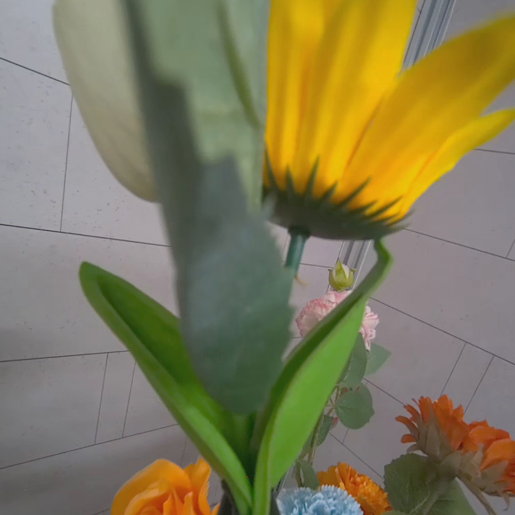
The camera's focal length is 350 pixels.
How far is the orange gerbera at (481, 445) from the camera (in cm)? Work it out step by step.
True size ≈ 4.2 cm
Opposite edges: (456, 477), (496, 428)
Apparent size = √((496 - 456)² + (477 - 428)²) = 63 px
Distance = focal length · true size / apparent size = 350 · 4.2 / 63 = 23.3 cm
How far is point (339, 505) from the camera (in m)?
0.230
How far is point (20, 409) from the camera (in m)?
0.377
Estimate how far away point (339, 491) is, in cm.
24.3
